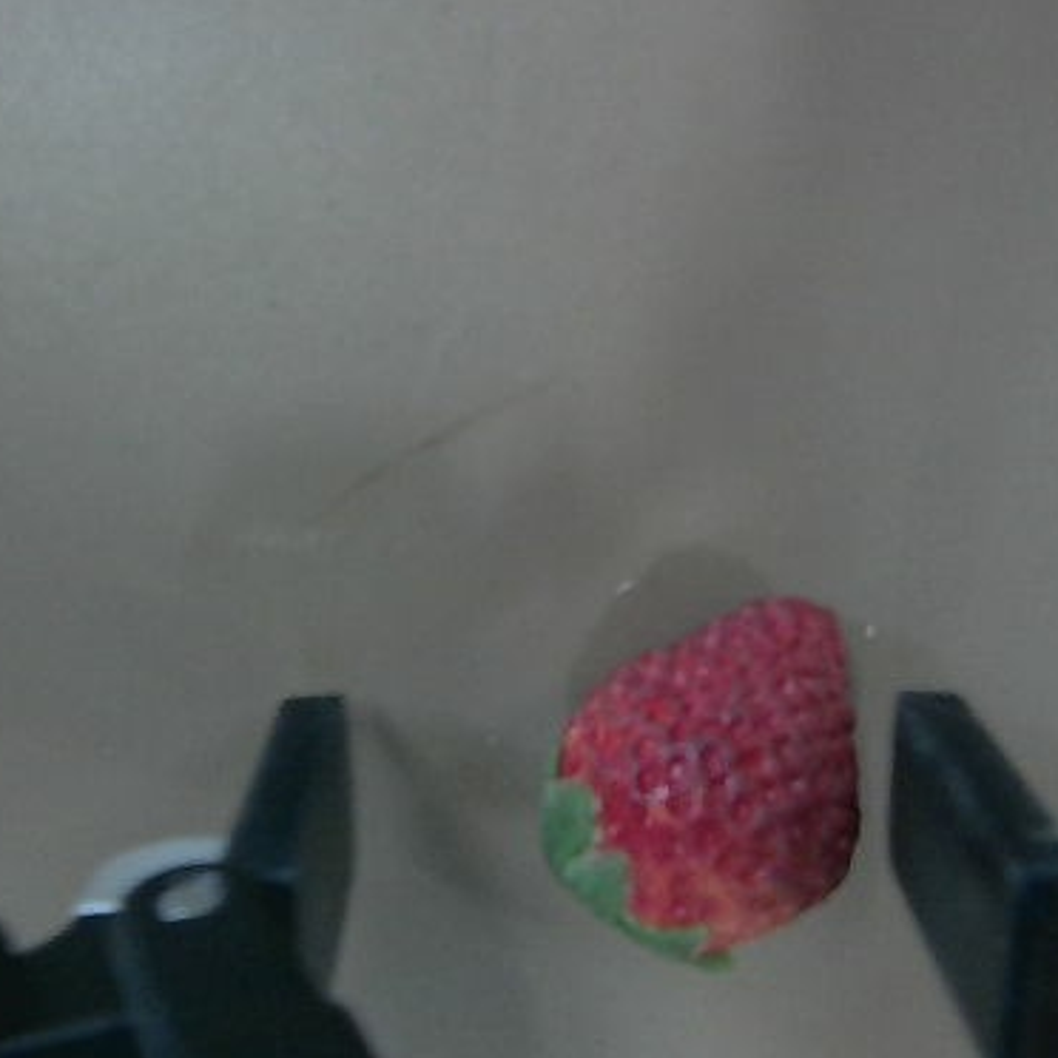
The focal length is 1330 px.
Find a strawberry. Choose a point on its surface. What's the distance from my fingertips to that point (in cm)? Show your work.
Where the fingertips would meet: pixel (621, 762), depth ≈ 15.9 cm
Strawberry: pixel (703, 792), depth ≈ 12.7 cm
Forward = object depth - fingertip depth = 12.7 - 15.9 = -3.2 cm
Right of the fingertips ≈ 0.6 cm
Down from the fingertips ≈ -0.5 cm
Distance = √(forward² + right² + down²) = √((-3.2)² + 0.6² + (-0.5)²) = 3.3 cm
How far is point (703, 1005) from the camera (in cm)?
17.3
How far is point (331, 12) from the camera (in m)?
0.125
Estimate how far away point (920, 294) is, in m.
0.138
